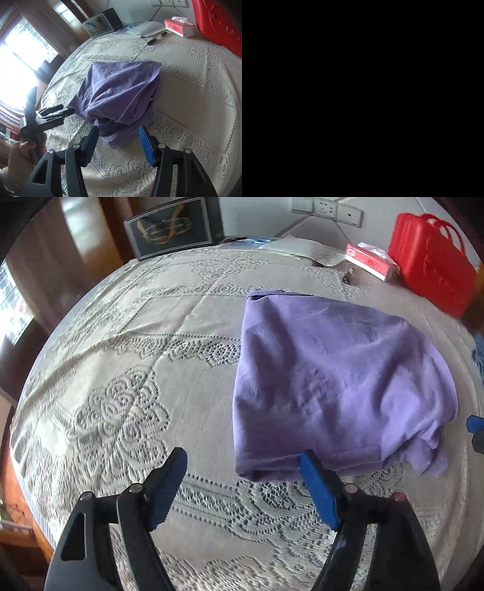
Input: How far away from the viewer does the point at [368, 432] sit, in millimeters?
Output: 126
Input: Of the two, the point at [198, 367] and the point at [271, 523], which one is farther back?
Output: point at [198, 367]
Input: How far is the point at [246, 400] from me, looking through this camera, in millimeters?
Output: 145
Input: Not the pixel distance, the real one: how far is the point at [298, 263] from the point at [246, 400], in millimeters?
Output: 341
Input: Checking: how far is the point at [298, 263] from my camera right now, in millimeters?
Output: 293
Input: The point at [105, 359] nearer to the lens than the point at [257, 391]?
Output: no
